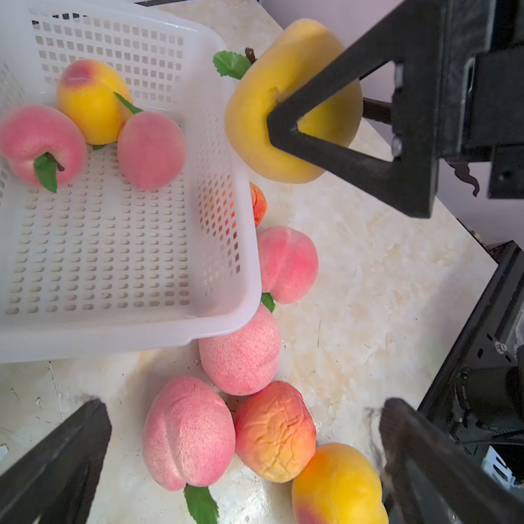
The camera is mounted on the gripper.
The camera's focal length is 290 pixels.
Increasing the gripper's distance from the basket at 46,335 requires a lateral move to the right.
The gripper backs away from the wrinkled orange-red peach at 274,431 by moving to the left.
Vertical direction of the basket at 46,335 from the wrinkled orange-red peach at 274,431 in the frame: up
